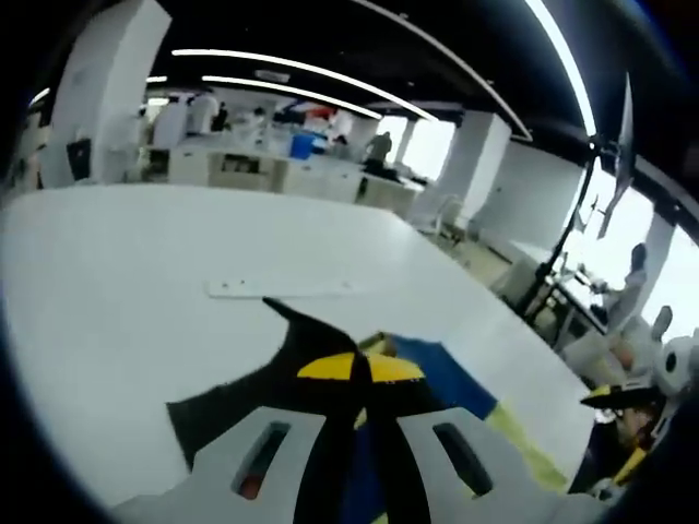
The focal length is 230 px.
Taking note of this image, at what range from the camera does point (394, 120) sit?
565.3 cm

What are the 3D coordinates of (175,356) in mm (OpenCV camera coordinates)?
(-223, 120, 199)

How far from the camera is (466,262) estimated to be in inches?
127.07

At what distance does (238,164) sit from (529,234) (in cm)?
573.8

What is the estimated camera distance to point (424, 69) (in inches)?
114.50

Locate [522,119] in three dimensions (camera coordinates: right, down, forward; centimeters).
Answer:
(310.1, -261.3, 296.7)

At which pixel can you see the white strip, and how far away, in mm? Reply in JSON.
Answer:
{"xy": [282, 288], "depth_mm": 391}

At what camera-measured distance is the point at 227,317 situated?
29.1 centimetres

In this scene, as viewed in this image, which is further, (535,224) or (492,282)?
(535,224)

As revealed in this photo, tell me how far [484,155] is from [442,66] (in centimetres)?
179.0

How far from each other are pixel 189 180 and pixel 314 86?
17.234ft

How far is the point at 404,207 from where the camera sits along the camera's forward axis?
2710 millimetres

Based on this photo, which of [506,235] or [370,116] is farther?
[370,116]

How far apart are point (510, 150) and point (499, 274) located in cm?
281.2

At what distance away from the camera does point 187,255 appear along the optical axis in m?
0.368

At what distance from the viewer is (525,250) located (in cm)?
179.7

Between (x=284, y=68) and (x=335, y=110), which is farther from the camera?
(x=335, y=110)

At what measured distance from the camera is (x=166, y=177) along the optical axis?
143.2 cm

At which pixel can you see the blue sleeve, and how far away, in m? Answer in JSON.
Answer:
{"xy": [442, 376], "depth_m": 0.306}
